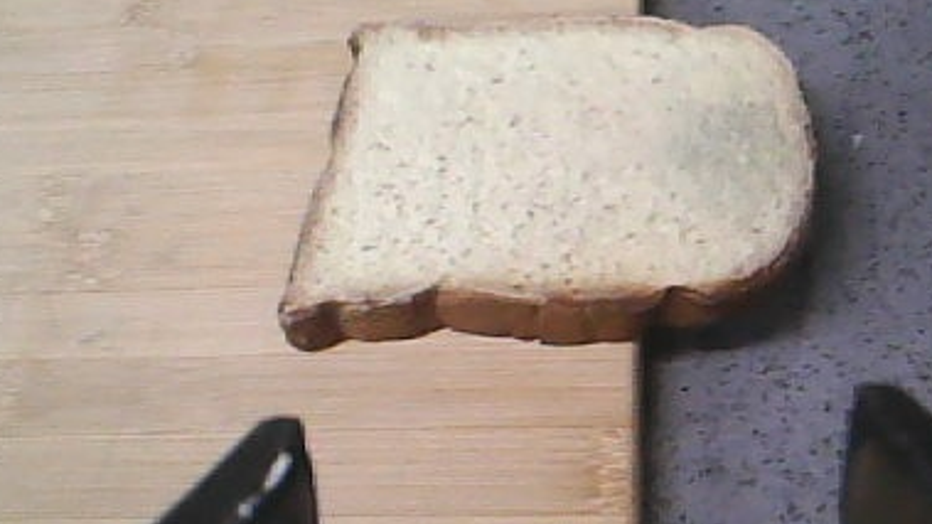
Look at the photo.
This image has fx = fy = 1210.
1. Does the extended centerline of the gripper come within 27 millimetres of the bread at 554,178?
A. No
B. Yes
A. No
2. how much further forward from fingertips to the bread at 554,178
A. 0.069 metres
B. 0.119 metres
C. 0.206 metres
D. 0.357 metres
C. 0.206 metres
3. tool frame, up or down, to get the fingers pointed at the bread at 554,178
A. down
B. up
A. down
